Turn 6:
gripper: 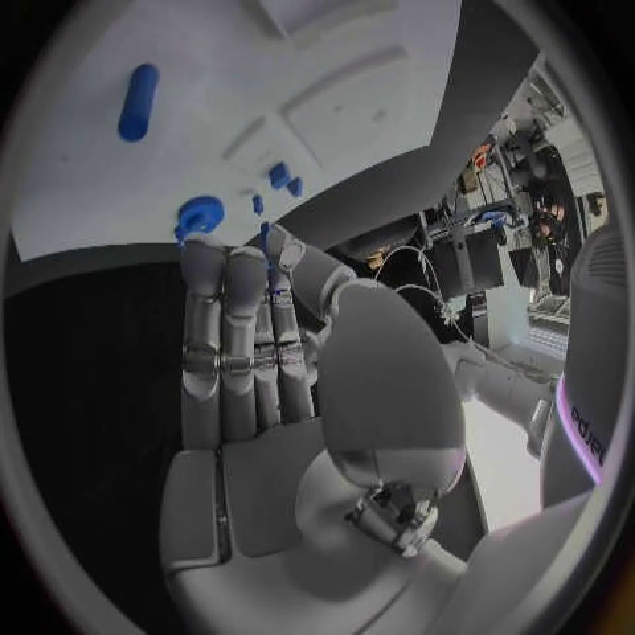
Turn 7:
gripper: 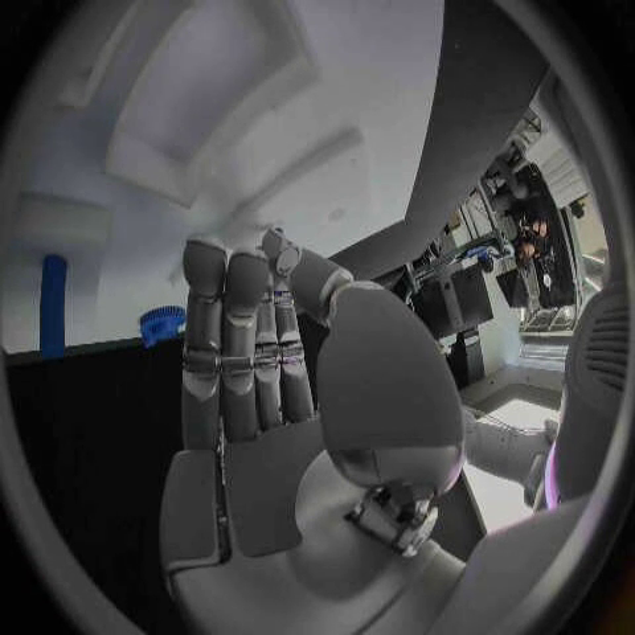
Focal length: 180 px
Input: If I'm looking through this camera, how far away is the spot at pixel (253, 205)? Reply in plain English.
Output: Close to 106 millimeters.
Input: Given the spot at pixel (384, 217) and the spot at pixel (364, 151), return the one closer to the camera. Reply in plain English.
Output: It looks like the spot at pixel (364, 151) is nearer.
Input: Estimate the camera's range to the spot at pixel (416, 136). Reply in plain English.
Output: 87 millimeters, roughly.
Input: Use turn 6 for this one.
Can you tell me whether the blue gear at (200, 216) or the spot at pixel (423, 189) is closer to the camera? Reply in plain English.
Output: Pretty sure it's the blue gear at (200, 216).
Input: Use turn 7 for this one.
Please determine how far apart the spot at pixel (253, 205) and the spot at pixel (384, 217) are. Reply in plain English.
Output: 158 millimeters
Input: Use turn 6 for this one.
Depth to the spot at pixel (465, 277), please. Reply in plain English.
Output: 841 millimeters.
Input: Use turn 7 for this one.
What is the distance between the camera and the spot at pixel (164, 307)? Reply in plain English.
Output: I'd estimate 165 millimeters.
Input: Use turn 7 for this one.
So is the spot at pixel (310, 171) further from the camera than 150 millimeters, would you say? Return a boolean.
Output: False
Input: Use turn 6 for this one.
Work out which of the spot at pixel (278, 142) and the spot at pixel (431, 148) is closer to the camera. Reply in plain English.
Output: The spot at pixel (278, 142).
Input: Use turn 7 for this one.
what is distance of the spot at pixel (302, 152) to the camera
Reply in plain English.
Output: Close to 83 millimeters.
